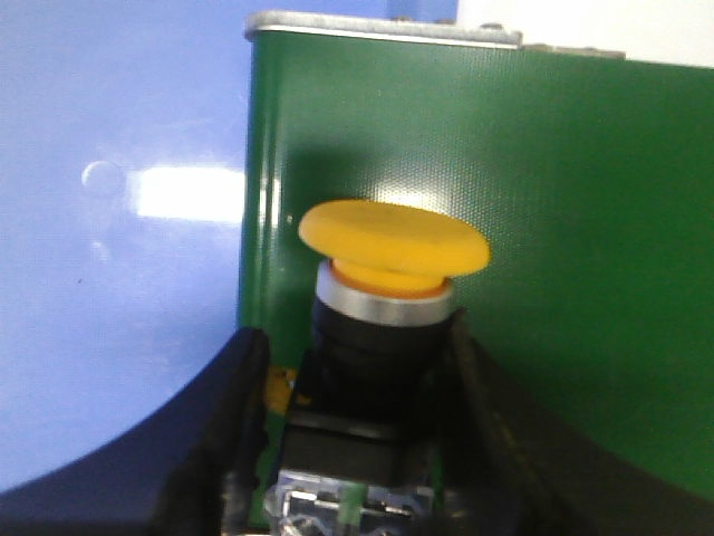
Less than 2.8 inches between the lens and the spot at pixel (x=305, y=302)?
No

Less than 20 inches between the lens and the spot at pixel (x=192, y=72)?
Yes

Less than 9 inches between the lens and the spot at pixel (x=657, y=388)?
Yes

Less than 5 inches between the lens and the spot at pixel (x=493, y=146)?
No

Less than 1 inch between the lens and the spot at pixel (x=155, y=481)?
No

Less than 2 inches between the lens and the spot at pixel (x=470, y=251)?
No

